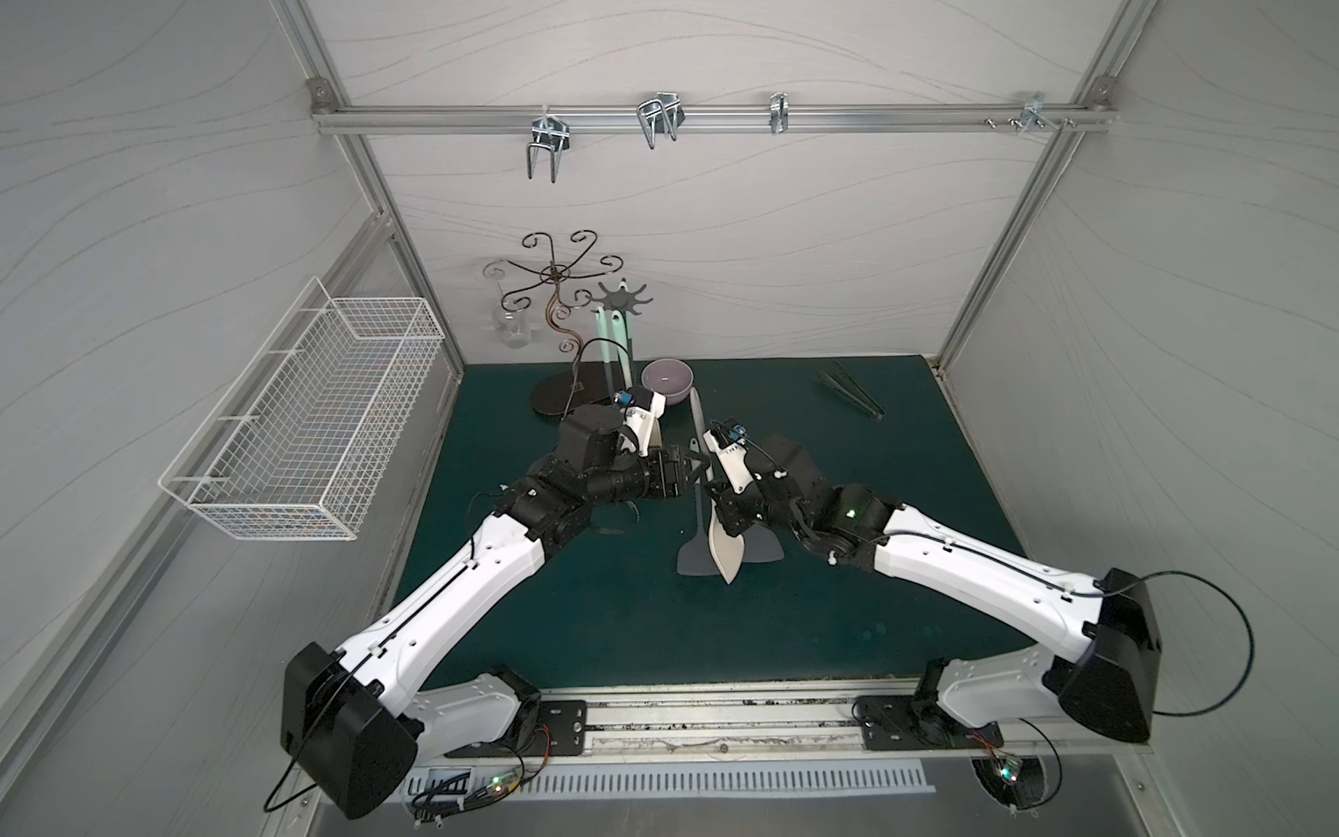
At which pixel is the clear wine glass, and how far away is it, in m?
(508, 323), 1.007 m
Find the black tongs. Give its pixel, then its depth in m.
(866, 403), 1.159 m
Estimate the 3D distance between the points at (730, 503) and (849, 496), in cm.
15.8
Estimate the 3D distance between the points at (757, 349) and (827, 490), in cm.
65.7
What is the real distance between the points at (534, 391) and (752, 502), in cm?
67.8
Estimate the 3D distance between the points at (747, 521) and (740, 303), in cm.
68.1
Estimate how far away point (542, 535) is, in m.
0.509
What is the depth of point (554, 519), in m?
0.518
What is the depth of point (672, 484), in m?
0.647
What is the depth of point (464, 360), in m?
1.248
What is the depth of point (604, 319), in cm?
75.4
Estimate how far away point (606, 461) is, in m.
0.582
